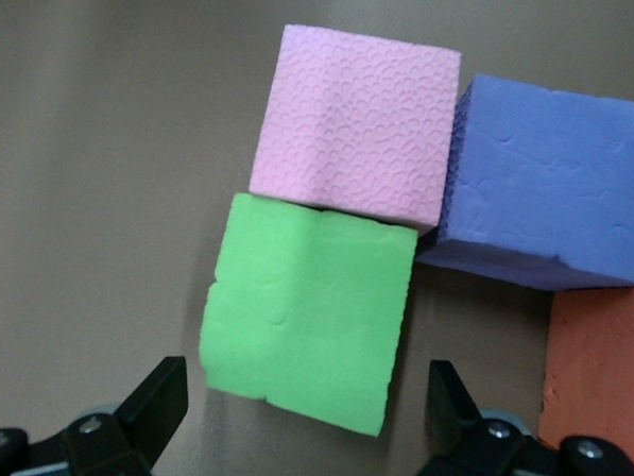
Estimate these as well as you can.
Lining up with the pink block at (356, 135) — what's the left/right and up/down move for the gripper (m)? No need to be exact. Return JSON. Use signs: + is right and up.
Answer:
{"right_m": 0.02, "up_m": 0.09}
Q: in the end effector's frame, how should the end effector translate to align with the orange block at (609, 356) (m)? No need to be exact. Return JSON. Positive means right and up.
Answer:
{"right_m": 0.10, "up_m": 0.02}
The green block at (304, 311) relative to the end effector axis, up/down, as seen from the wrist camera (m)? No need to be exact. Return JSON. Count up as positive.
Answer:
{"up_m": 0.04}
